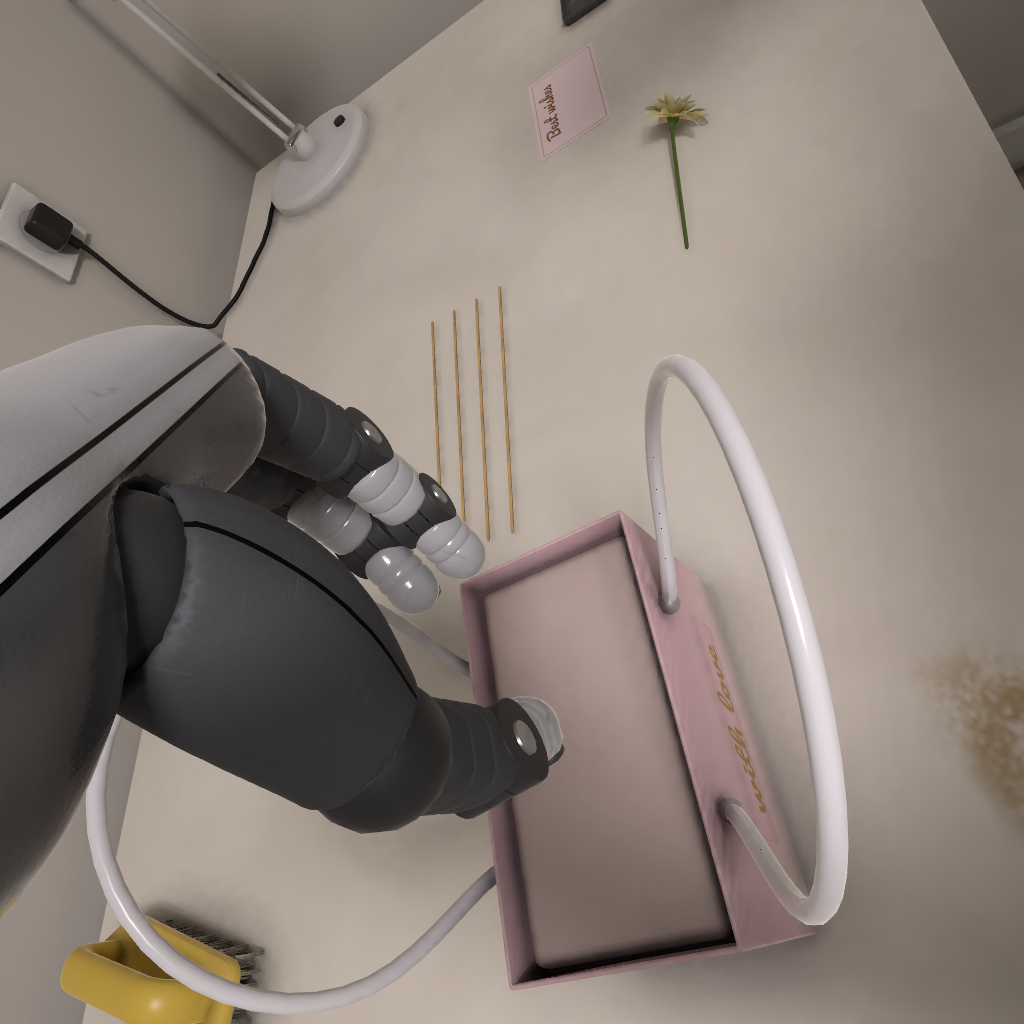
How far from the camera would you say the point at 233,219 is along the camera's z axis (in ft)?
3.592

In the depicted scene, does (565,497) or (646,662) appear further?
(565,497)

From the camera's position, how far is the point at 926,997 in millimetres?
308

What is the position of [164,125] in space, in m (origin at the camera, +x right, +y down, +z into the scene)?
(-0.496, -0.552, 1.030)

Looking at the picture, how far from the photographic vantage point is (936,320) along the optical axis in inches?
16.46

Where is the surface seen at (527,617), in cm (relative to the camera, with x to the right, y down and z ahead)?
(0.8, 5.4, 36.9)

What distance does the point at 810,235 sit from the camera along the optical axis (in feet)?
1.605

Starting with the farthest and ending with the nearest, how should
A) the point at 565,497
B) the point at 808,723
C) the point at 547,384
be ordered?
the point at 547,384 → the point at 565,497 → the point at 808,723

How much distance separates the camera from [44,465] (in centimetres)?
7.0

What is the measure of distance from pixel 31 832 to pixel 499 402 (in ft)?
1.807

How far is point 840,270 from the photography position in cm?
46.6

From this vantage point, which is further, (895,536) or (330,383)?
(330,383)

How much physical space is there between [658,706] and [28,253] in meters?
0.848

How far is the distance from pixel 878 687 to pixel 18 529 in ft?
1.268

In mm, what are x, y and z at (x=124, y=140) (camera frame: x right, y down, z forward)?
(-516, -495, 961)

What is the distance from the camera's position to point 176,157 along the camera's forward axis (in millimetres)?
1032

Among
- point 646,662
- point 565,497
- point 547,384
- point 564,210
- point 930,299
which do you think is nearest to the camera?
point 646,662

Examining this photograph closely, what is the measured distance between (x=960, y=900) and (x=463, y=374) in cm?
49.6

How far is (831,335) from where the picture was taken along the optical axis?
45.2 cm

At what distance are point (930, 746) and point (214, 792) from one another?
1.771 feet

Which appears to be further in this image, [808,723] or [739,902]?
[739,902]

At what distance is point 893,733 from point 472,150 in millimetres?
687

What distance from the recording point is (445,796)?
11.3 cm
